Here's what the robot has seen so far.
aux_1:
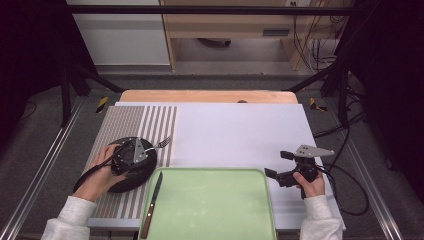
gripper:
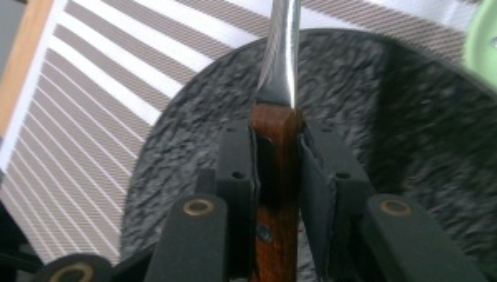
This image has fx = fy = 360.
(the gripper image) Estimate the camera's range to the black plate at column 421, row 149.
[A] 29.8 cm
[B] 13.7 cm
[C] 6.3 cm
B
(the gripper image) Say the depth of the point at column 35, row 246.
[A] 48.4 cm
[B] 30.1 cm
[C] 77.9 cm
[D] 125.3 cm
B
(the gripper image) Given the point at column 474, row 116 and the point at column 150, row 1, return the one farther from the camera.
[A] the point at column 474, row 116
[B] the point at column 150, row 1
B
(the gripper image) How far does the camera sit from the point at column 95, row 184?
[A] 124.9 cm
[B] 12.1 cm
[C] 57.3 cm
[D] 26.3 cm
D
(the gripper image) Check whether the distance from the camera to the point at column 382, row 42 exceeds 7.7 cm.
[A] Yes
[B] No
A
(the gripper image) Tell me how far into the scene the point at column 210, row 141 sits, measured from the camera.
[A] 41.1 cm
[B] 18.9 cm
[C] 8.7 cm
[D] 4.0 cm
B
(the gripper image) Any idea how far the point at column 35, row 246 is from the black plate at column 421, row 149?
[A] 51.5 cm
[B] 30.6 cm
B
